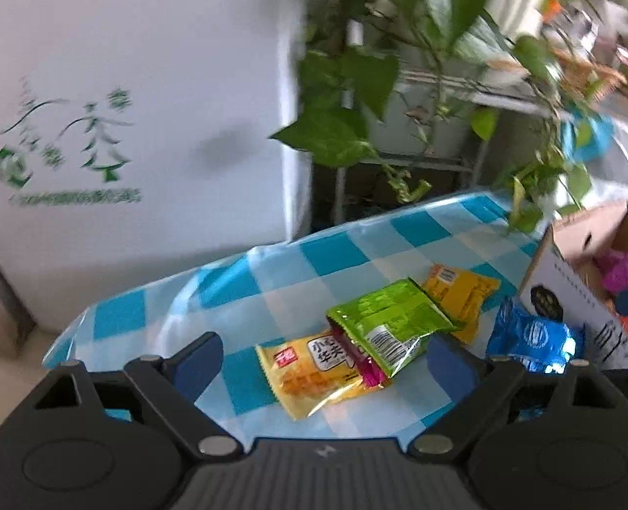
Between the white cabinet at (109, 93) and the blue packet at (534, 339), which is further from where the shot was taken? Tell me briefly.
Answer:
It's the white cabinet.
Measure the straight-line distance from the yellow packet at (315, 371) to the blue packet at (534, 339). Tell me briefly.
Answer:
Estimated: 150 mm.
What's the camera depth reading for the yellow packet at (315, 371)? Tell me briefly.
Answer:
Roughly 239 mm.
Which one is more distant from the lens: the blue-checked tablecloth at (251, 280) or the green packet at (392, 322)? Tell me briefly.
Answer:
The blue-checked tablecloth is more distant.
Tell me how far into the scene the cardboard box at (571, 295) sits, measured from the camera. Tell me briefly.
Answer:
236 mm from the camera.
